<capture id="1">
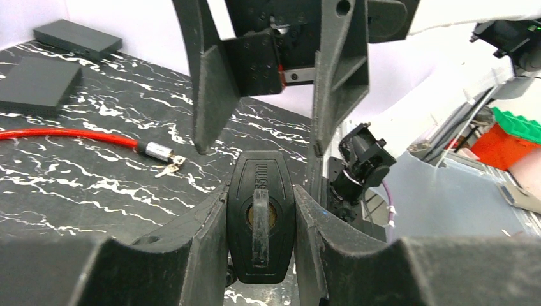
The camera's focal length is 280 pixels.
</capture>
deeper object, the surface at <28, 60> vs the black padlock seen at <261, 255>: surface at <28, 60>
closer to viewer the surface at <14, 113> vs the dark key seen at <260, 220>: dark key seen at <260, 220>
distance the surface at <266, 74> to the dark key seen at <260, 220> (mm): 133
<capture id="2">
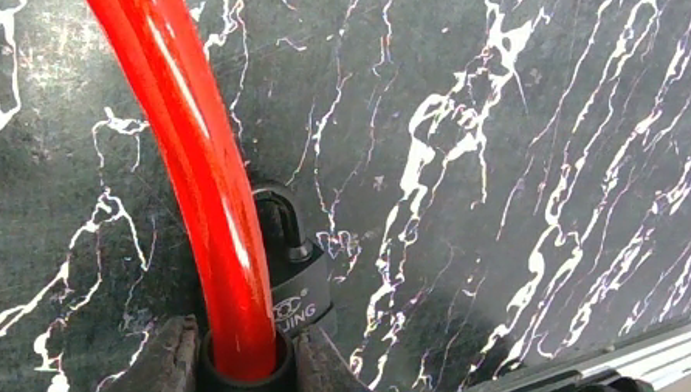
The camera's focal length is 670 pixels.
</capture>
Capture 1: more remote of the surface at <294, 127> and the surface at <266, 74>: surface at <294, 127>
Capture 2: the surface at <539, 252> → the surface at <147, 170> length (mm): 289
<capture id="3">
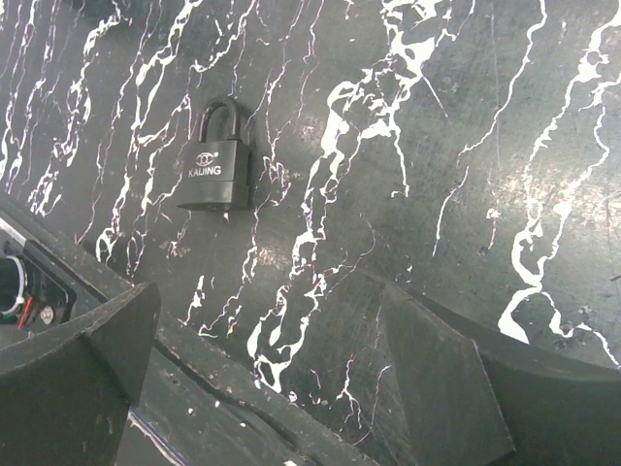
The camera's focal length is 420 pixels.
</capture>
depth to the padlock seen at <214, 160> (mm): 303
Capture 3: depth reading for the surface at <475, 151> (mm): 243
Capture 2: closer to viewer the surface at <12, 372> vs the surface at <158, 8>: surface at <158, 8>
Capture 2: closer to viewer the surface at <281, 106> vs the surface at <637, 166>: surface at <281, 106>
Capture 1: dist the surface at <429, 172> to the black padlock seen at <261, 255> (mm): 742
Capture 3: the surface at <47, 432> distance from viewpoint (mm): 79
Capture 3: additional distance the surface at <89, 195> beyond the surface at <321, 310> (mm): 135
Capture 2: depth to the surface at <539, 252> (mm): 441
